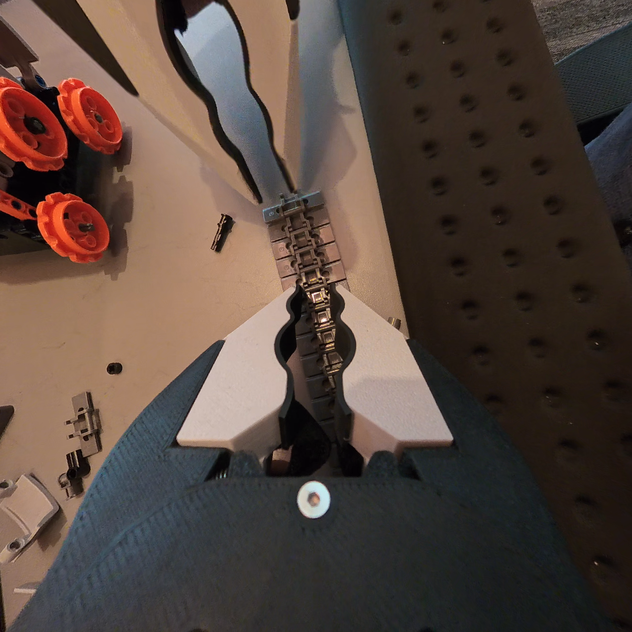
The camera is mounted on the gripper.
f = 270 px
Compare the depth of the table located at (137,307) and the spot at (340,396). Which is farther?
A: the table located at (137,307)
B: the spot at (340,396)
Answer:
A
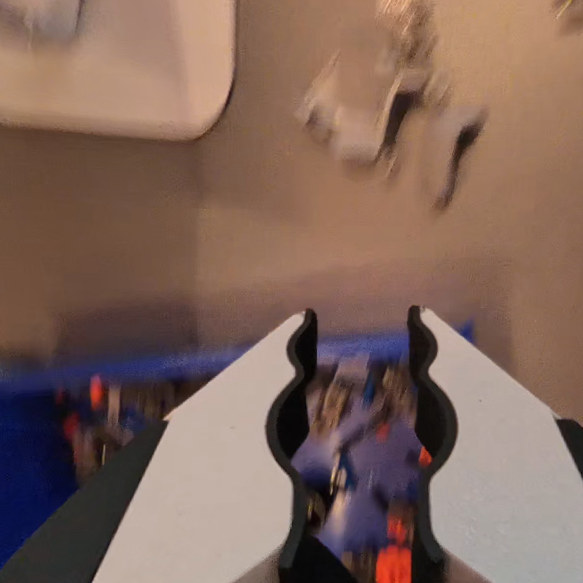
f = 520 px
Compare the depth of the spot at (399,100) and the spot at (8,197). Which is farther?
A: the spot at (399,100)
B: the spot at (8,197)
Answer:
B
